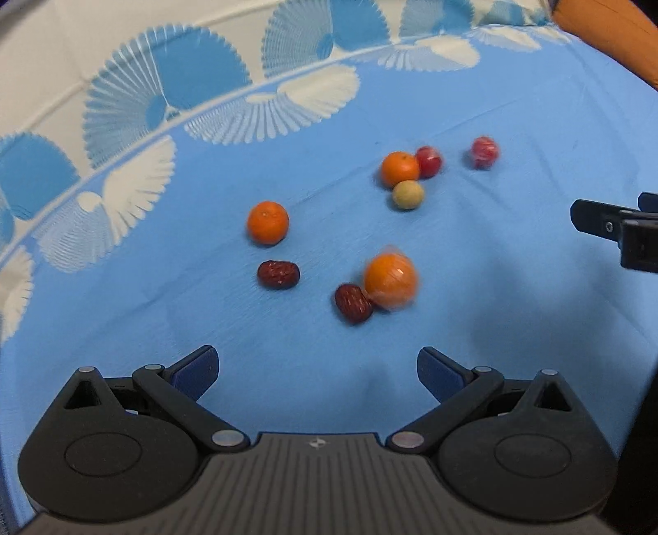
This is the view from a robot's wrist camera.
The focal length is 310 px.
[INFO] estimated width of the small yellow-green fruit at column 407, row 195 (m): 0.029
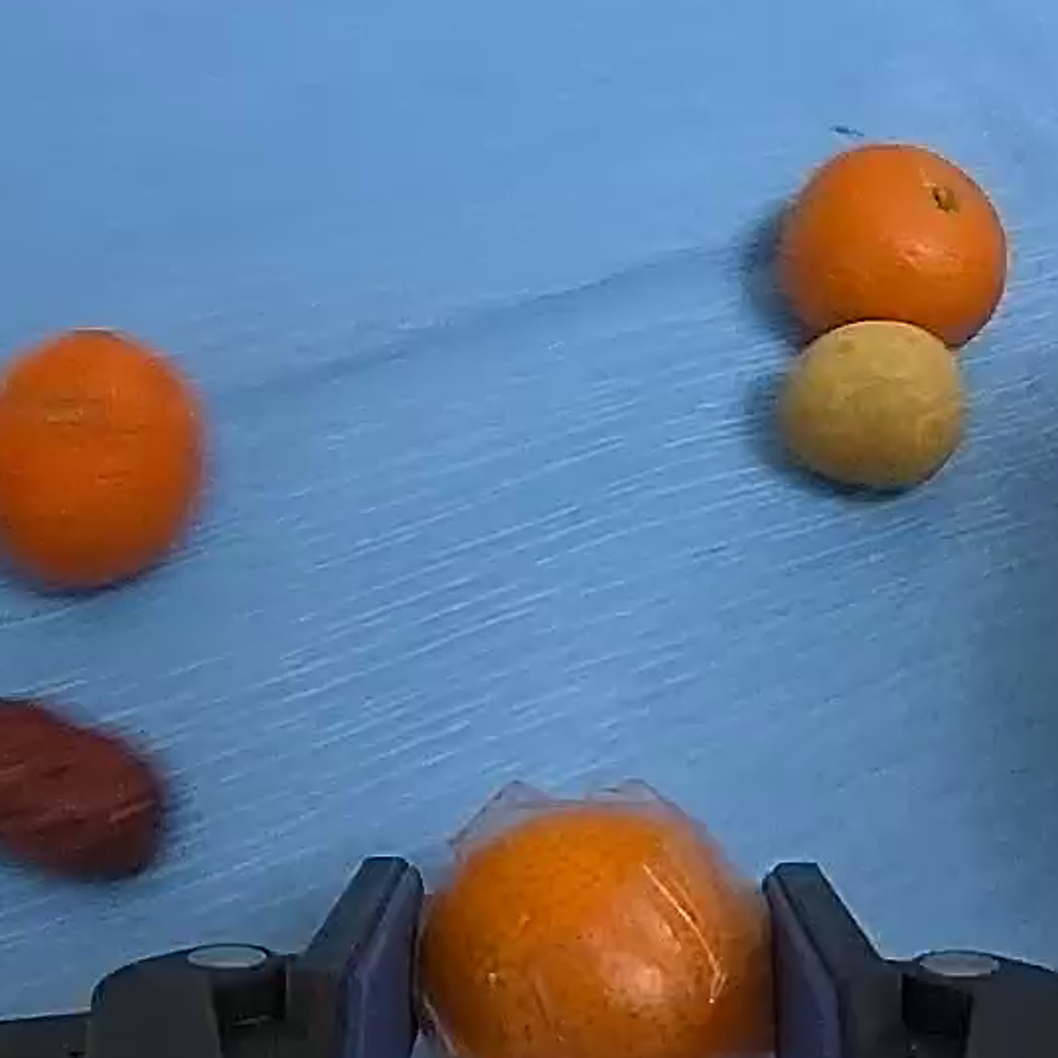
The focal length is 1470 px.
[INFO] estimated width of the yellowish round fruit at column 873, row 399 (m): 0.029
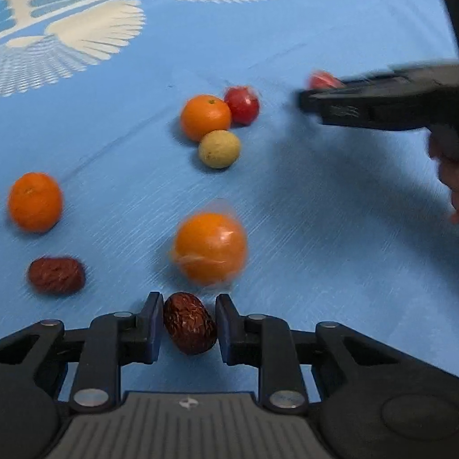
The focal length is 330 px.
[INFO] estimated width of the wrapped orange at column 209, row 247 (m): 0.036
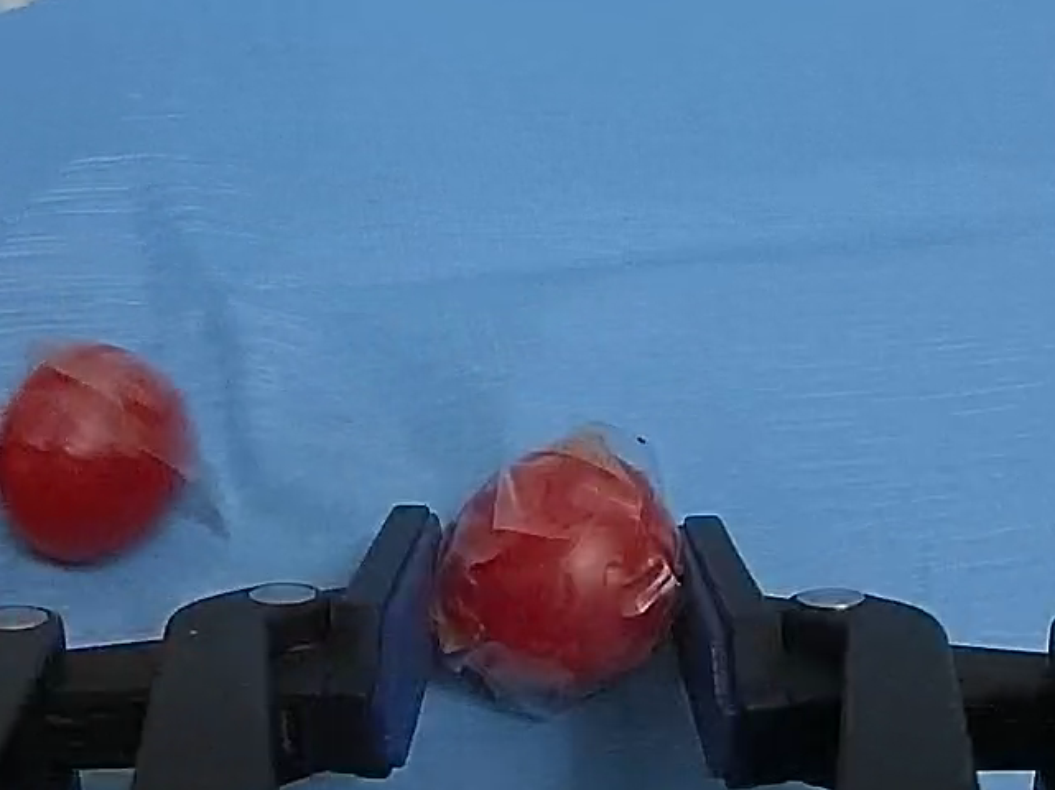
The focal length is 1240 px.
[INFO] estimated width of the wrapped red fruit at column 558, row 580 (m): 0.025
